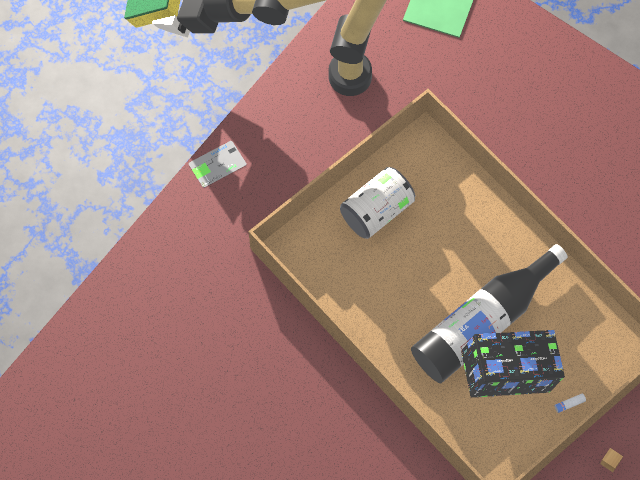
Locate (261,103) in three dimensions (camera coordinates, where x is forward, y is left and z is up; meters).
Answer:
(3.279, 0.102, 0.237)

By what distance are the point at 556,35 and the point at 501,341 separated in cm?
64.3

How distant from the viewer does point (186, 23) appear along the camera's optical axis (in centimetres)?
314.6

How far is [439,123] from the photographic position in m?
3.25

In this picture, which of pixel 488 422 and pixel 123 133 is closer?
pixel 488 422

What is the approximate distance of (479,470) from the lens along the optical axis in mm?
3017

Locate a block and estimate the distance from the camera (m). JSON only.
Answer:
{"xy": [611, 460], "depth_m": 3.000}

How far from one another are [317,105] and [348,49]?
170 millimetres

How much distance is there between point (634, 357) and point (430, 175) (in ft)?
1.52

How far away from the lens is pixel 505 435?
304.0 cm

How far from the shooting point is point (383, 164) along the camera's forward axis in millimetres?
3228

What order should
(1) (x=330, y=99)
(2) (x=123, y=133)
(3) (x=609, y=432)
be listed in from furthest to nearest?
(2) (x=123, y=133) → (1) (x=330, y=99) → (3) (x=609, y=432)

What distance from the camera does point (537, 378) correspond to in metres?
2.96

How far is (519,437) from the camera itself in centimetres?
303.8

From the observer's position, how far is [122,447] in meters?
3.04

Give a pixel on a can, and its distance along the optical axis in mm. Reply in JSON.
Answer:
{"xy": [377, 202], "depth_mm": 3122}

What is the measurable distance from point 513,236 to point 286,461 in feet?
1.78

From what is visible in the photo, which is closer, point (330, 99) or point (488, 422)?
point (488, 422)

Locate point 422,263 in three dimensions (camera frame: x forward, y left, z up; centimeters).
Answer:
(315.7, -17.2, -3.9)
